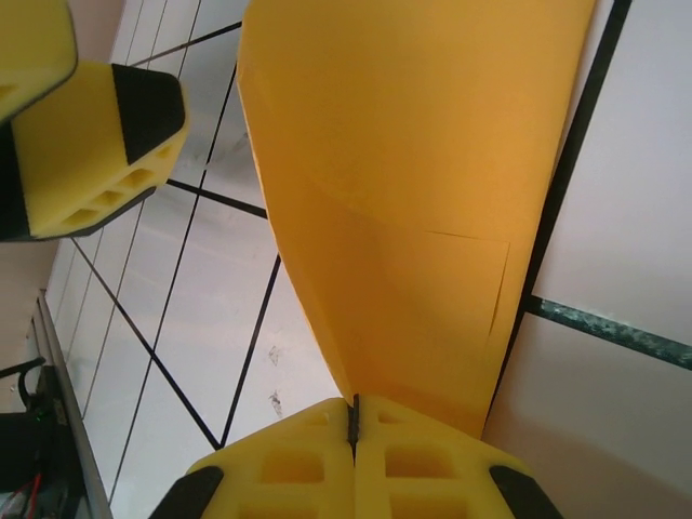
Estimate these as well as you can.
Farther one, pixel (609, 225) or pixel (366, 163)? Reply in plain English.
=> Of the two, pixel (609, 225) and pixel (366, 163), the farther is pixel (366, 163).
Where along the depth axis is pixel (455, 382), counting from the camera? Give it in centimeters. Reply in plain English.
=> The distance between the camera and pixel (455, 382) comes out to 9.8 centimeters.
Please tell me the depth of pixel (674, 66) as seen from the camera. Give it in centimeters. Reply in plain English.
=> From the lens, pixel (674, 66) is about 8.3 centimeters away.
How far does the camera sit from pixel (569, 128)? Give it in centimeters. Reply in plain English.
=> The distance from the camera to pixel (569, 128) is 9.6 centimeters.
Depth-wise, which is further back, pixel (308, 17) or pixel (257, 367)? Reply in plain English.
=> In this photo, of pixel (308, 17) and pixel (257, 367), the more distant one is pixel (257, 367).
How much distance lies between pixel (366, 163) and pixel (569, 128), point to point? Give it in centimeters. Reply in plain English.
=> Straight-line distance, pixel (366, 163) to pixel (569, 128): 4.9 centimeters.
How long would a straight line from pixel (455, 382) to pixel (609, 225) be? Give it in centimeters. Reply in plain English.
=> The actual distance between pixel (455, 382) and pixel (609, 225) is close to 4.7 centimeters.
